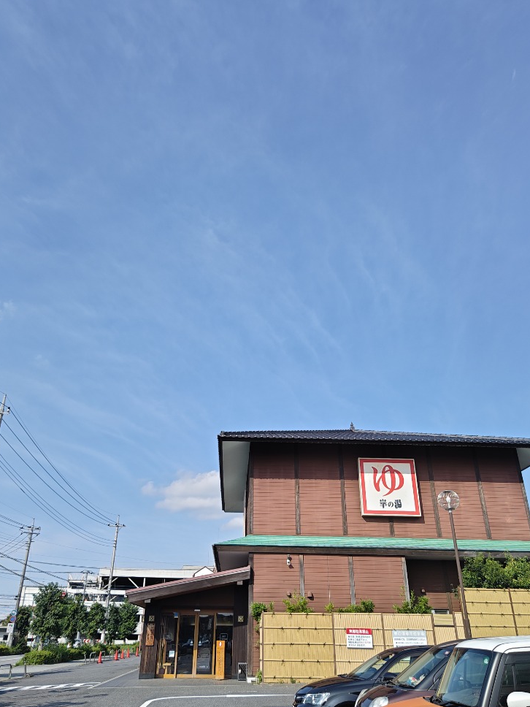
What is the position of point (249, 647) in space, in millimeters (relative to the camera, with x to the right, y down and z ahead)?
(-583, 10991, 18534)

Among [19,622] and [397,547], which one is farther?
[19,622]

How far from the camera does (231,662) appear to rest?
20.2 m

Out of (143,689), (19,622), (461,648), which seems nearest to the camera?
(461,648)

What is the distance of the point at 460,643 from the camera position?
5.98m

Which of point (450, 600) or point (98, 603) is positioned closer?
point (450, 600)

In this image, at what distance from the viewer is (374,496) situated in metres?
21.5

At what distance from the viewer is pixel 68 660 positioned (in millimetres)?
40530

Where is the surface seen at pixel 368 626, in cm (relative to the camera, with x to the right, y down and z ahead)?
(356, 945, 1723)

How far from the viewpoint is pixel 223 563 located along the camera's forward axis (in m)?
22.9

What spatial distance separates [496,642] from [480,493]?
18.6 meters

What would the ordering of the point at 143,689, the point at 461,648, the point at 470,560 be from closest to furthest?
1. the point at 461,648
2. the point at 143,689
3. the point at 470,560

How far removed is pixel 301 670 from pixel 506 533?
10.6 meters

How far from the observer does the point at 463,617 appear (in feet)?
49.8

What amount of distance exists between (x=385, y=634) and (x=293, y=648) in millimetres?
3195

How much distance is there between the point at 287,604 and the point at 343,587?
7.98 feet

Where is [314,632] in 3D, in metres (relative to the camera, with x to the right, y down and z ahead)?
(1.70, 9.65, 17.21)

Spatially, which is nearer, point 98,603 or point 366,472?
point 366,472

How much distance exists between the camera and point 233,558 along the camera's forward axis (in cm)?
2181

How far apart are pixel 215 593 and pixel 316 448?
24.6 feet

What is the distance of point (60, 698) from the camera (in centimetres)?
1478

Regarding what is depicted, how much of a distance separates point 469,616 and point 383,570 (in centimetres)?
327

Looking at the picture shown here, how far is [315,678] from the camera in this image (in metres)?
16.5
